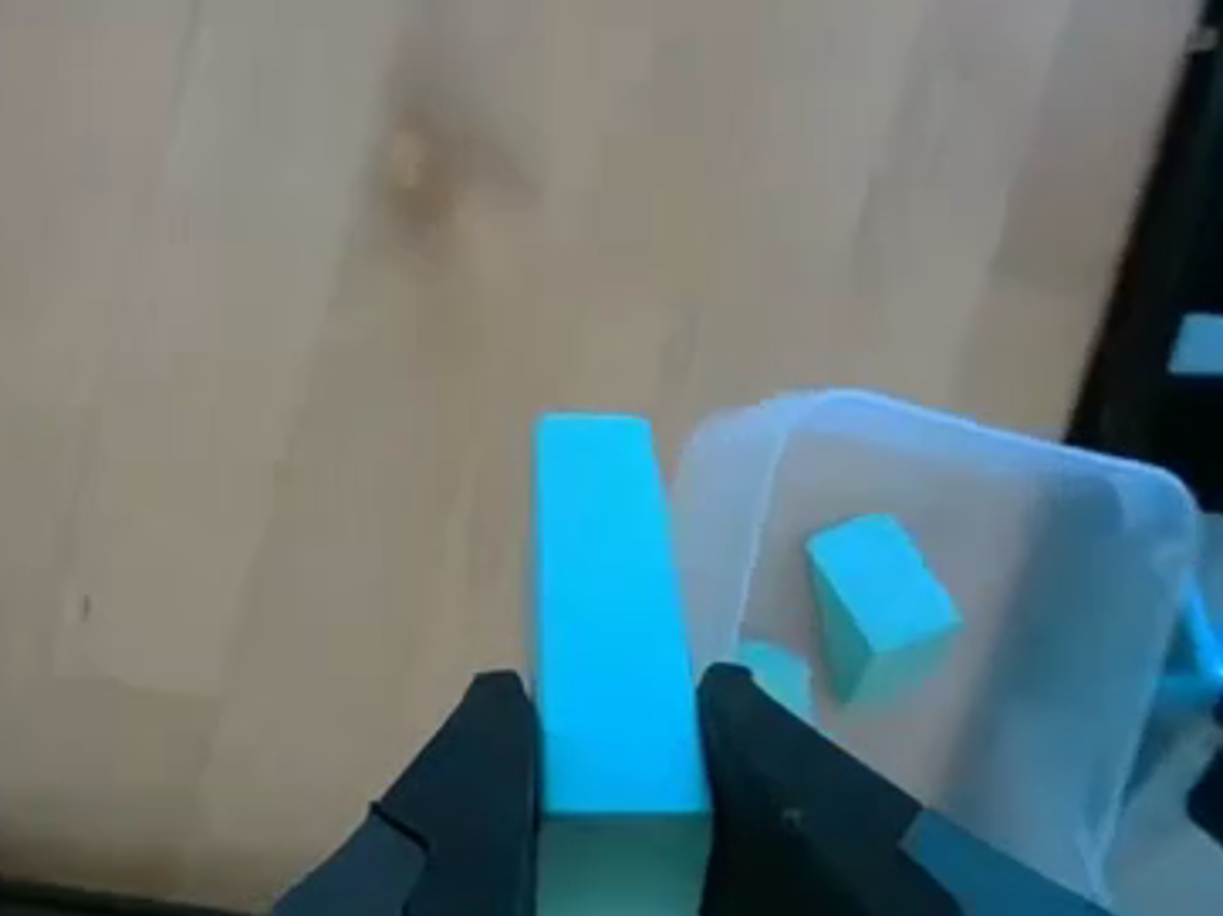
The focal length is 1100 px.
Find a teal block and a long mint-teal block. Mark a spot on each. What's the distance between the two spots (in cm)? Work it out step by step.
Teal block: at (876, 589), depth ≈ 31.9 cm
Long mint-teal block: at (613, 627), depth ≈ 10.4 cm
Offset across the image ≈ 10.0 cm
Depth offset = 31.9 - 10.4 = 21.5 cm
Total distance = sqrt(offset across the image^2 + depth offset^2) = sqrt(10.0^2 + 21.5^2) = 23.7 cm
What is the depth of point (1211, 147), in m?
0.35
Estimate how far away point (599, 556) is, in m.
0.11
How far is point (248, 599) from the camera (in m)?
0.29
